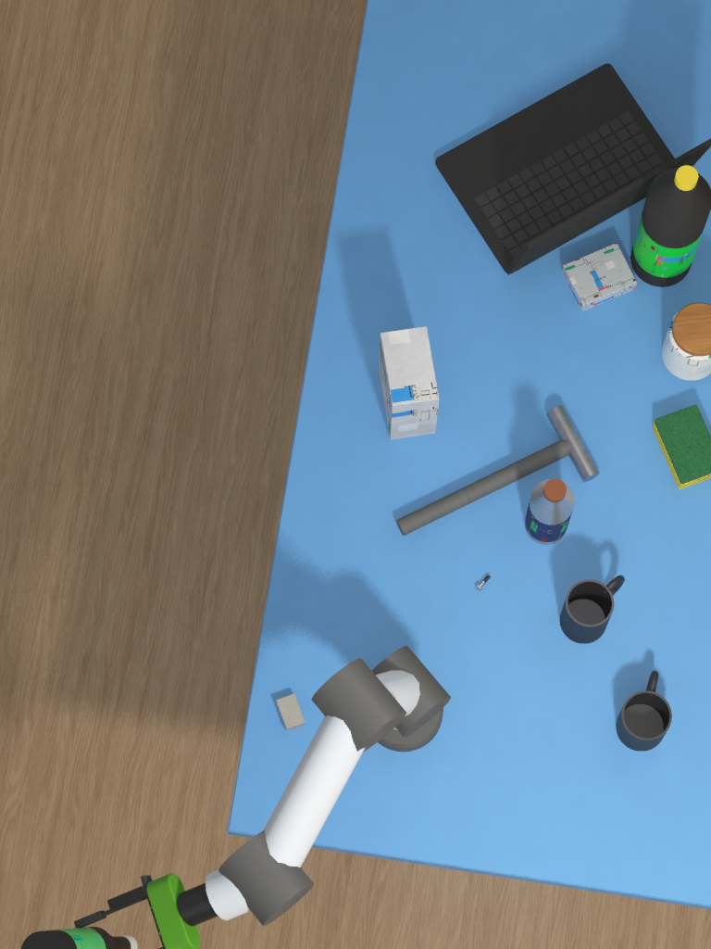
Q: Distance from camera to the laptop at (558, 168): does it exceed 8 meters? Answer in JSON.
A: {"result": false}
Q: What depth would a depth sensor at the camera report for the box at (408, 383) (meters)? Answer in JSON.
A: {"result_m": 3.8}
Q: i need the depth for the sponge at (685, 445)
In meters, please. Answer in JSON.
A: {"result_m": 3.9}
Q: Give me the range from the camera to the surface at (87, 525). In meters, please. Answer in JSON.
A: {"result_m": 4.5}
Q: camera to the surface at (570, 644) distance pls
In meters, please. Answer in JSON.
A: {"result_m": 3.9}
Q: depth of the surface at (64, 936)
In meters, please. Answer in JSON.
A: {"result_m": 3.5}
